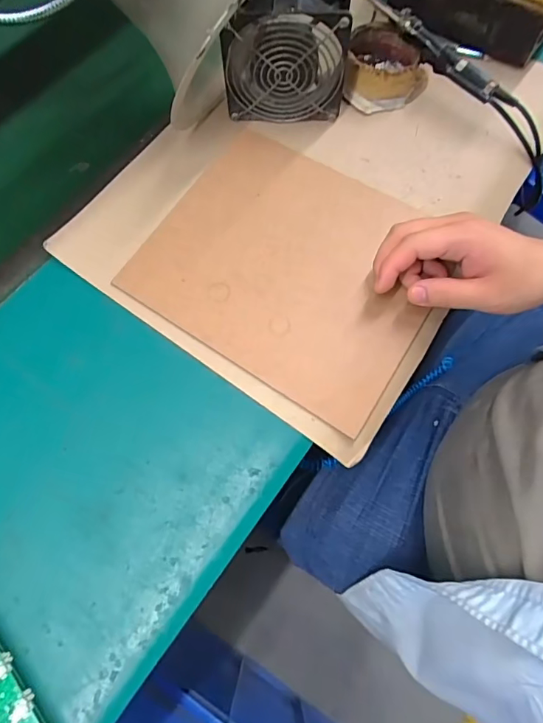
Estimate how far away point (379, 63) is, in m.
0.49
